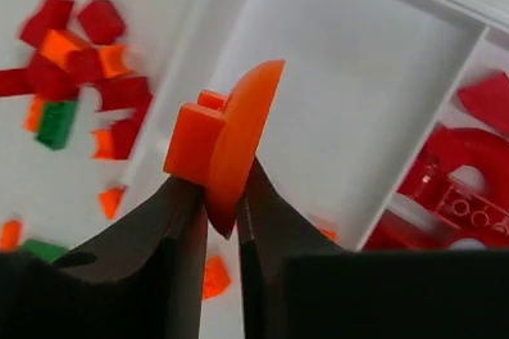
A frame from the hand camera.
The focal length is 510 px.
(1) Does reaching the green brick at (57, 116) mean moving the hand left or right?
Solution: Left, judging by the image.
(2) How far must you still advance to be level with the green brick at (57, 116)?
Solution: Looks like 3.8 in.
